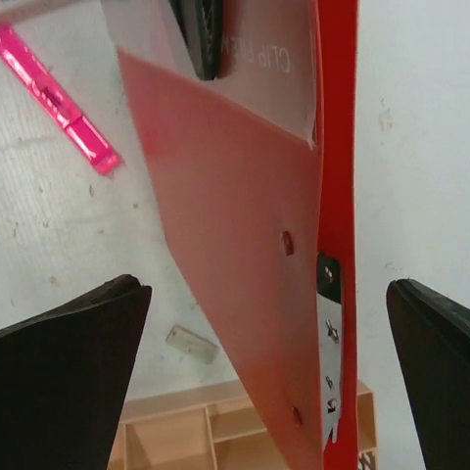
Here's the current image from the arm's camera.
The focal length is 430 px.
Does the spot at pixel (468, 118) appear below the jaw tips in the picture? No.
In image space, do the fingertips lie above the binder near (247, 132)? No.
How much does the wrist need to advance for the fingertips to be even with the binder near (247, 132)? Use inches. Approx. 1.5 inches.
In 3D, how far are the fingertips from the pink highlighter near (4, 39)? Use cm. The gap is 39.8 centimeters.
